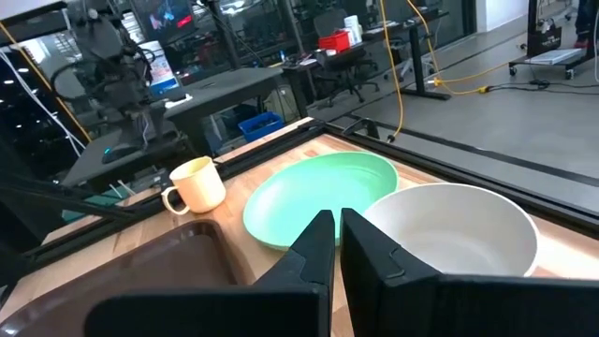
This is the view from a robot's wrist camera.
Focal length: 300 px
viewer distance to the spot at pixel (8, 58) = 2.6 metres
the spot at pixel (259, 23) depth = 3.4 metres
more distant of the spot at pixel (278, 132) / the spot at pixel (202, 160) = the spot at pixel (278, 132)
